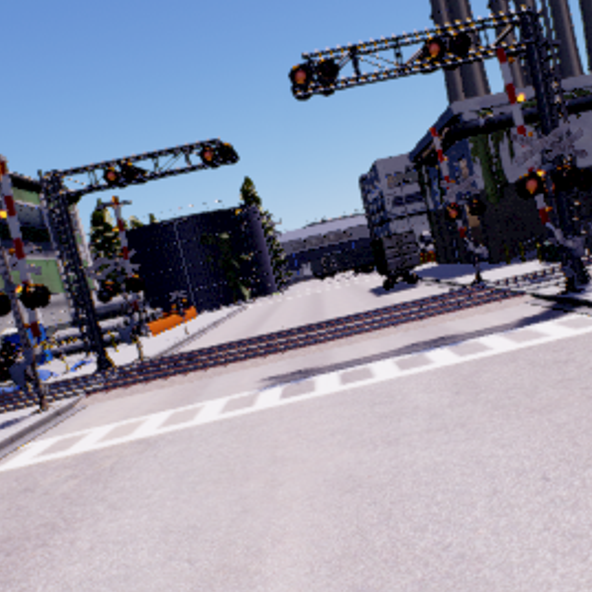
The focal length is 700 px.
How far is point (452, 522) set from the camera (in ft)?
22.2

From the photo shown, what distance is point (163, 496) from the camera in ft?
34.3

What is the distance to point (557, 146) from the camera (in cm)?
2042

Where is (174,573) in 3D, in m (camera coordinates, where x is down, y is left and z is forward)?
(2.89, 1.21, 7.40)

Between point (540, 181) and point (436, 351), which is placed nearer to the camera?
point (436, 351)

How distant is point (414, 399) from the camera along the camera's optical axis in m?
12.6

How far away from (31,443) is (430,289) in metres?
26.0

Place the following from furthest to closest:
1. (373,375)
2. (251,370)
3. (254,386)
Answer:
(251,370) → (254,386) → (373,375)

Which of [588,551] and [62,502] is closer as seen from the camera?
[588,551]

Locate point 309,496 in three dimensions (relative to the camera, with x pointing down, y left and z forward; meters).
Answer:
(2.51, -0.21, 8.73)

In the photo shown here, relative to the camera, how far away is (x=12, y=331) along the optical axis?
50.2 metres

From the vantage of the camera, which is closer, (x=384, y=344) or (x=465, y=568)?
(x=465, y=568)

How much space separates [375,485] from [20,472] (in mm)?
9277

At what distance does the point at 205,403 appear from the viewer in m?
18.0

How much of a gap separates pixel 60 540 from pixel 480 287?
23.8 meters

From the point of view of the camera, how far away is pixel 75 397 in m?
24.0

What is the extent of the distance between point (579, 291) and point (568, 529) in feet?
51.9

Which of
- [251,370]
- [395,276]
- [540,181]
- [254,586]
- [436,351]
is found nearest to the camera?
[254,586]

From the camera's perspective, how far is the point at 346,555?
263 inches

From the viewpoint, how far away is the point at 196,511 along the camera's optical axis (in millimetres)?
9299

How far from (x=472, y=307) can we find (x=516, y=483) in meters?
16.8

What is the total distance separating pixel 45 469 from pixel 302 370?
737 cm

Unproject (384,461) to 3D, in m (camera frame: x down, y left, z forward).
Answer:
(2.26, -1.24, 9.40)
